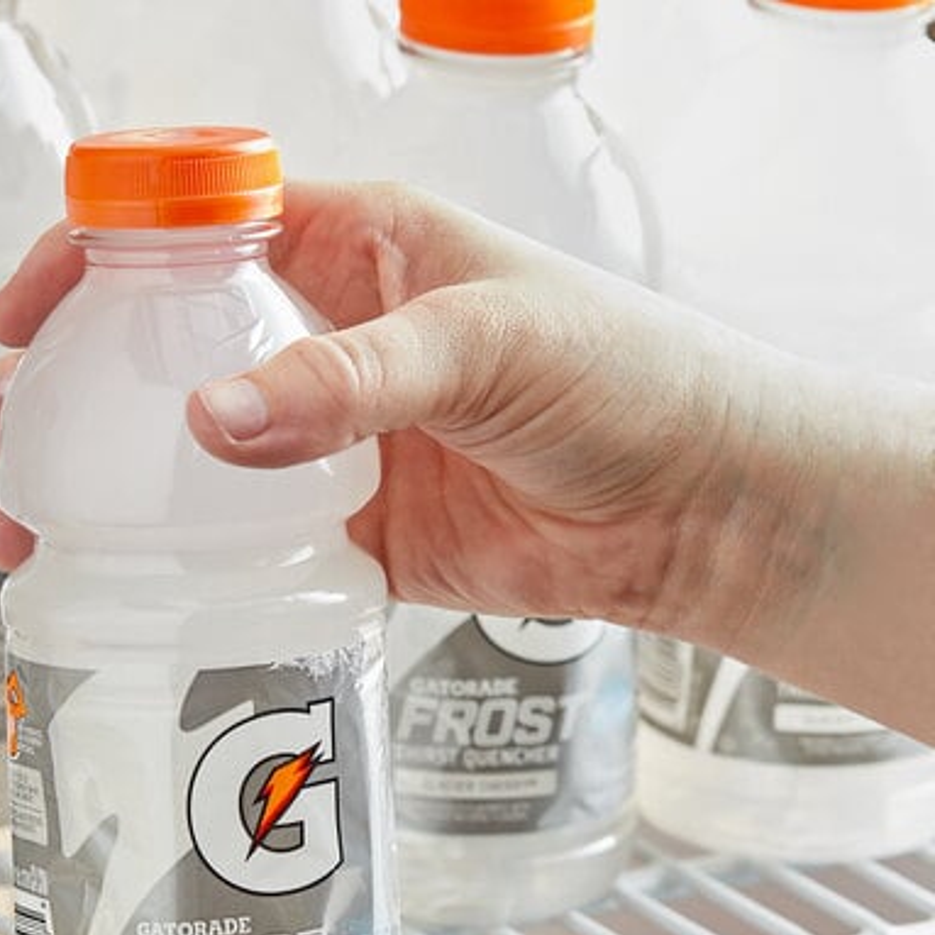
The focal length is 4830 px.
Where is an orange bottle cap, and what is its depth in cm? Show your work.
Pixel: (174, 179)
Opposite edges: (67, 184), (281, 174)
Apparent size = sqrt((281 - 67)**2 + (184 - 174)**2) = 214 px
Physical size ~ 4.0 cm
Depth = focal length * physical size / apparent size = 4830 * 4.0 / 214 = 90.3 cm
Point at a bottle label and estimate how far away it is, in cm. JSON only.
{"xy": [203, 870], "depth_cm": 91.9}
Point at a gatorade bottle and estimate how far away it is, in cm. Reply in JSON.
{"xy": [196, 721], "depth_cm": 91.2}
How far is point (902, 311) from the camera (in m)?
1.09
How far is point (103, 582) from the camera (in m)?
0.93
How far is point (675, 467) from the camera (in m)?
0.98
